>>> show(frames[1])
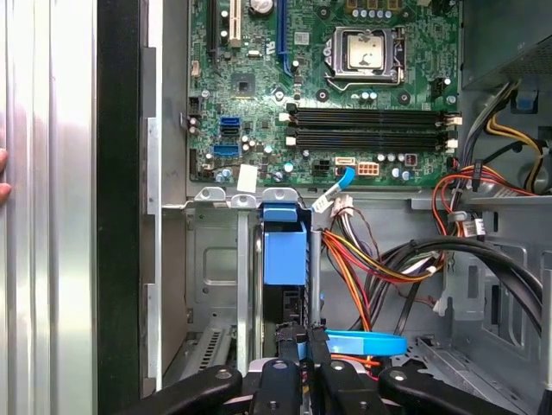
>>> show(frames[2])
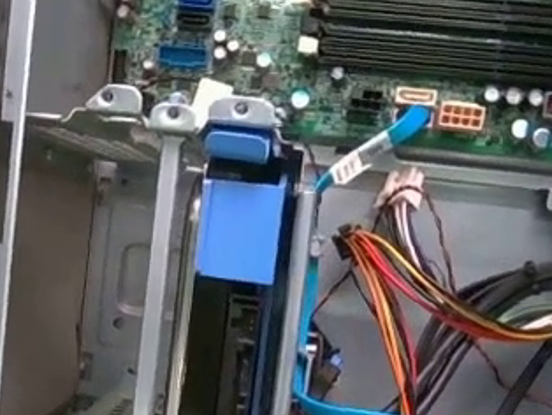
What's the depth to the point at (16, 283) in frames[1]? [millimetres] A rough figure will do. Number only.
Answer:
326
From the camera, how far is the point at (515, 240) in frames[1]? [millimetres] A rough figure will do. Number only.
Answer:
246
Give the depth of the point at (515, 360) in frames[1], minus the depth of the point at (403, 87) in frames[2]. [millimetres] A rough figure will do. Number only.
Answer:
-90
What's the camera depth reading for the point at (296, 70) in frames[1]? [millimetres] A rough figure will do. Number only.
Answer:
314
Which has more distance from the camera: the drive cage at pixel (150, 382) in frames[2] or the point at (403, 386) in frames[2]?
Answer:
point at (403, 386) in frames[2]
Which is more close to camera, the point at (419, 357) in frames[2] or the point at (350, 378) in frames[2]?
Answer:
point at (419, 357) in frames[2]
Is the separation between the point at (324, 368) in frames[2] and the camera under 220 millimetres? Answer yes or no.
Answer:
no
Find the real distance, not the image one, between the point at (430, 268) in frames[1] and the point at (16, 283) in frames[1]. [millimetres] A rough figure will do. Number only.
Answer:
381
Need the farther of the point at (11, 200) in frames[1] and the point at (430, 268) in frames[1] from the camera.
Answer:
point at (11, 200) in frames[1]
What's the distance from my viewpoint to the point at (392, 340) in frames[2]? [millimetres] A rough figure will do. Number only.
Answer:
274
